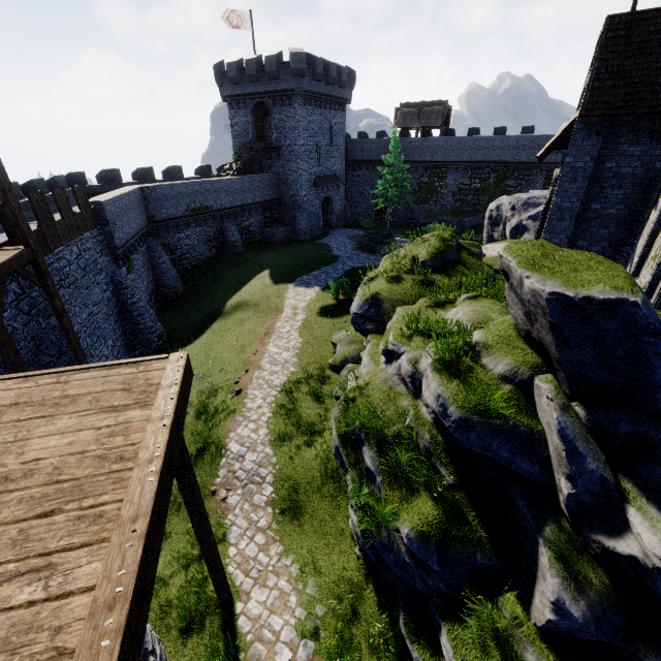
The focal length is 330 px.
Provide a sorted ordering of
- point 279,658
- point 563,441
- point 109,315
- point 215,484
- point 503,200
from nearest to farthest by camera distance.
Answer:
point 563,441, point 279,658, point 215,484, point 109,315, point 503,200

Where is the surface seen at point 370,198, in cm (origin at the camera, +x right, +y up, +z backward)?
(571, 1890, -4744)

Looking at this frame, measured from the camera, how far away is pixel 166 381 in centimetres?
528

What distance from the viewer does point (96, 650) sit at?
2449 mm

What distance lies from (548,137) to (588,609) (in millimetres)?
42998

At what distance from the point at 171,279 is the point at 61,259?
13.4 m

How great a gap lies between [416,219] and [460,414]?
4394 cm

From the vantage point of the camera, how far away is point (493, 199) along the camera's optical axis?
39781 millimetres

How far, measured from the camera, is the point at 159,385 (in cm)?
525

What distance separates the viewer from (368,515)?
6695 mm

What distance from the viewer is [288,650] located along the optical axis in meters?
6.76

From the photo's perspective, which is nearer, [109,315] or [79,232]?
[79,232]

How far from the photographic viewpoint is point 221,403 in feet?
42.7

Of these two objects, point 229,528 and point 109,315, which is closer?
point 229,528

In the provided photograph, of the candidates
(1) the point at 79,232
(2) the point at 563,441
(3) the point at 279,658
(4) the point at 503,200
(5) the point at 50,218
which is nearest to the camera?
(2) the point at 563,441

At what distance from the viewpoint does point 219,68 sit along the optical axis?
34875mm

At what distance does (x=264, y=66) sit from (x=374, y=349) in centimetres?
3476

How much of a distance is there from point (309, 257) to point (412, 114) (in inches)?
1013

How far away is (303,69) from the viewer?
30.9 meters

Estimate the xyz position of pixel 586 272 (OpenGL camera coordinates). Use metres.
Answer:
(4.10, 0.94, -5.30)

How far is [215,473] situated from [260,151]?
112 feet

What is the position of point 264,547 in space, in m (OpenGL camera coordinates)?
(-1.74, -5.77, -8.77)

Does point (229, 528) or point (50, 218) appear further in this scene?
point (50, 218)
